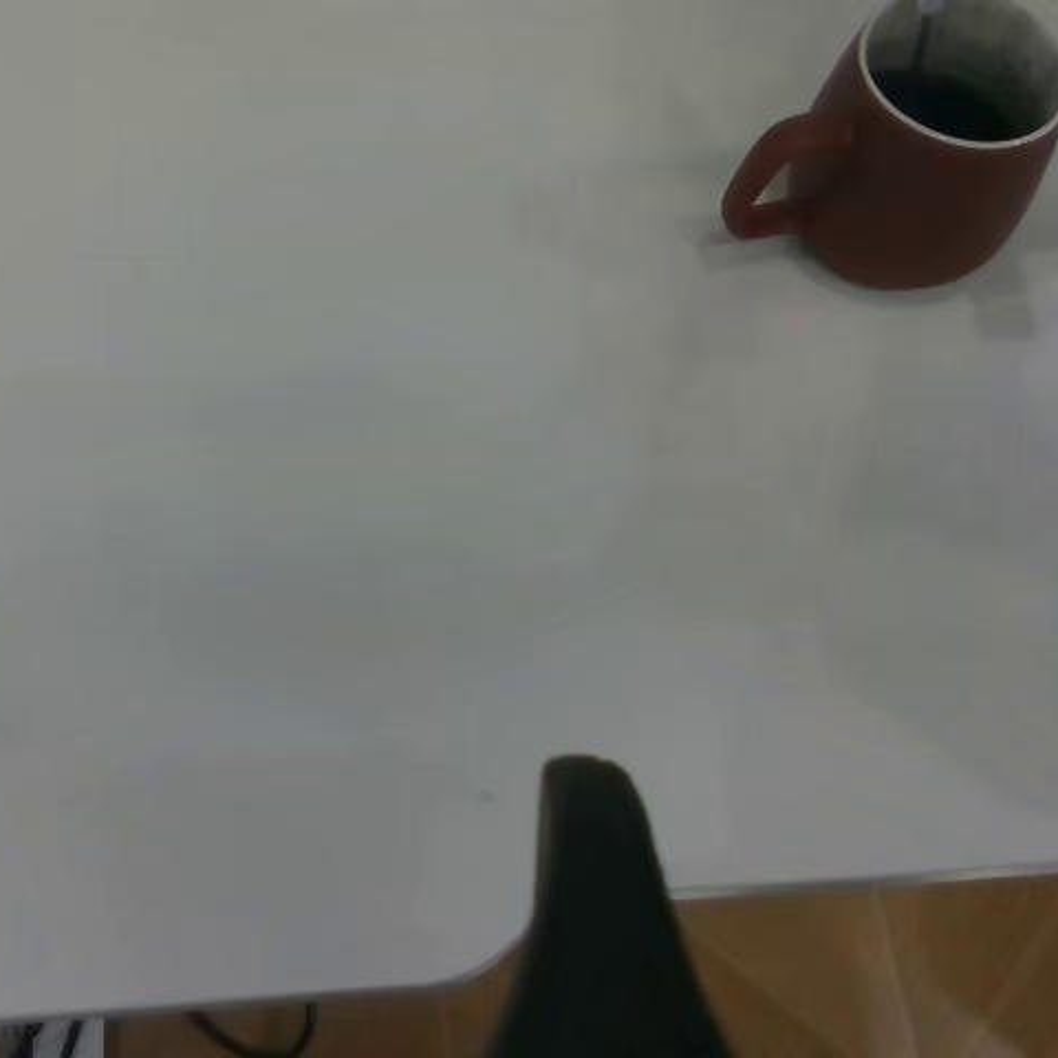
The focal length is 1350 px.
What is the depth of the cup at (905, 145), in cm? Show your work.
Physical span ≈ 9.7 cm
Opposite edges: (832, 76), (1005, 239)
Span in pixels = sqrt((1005 - 832)^2 + (239 - 76)^2) = 238 px
Distance = focal length * physical span / span in pixels = 1350 * 9.7 / 238 = 55.0 cm
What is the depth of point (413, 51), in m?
0.63
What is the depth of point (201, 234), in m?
0.59
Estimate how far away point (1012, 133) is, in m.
0.55
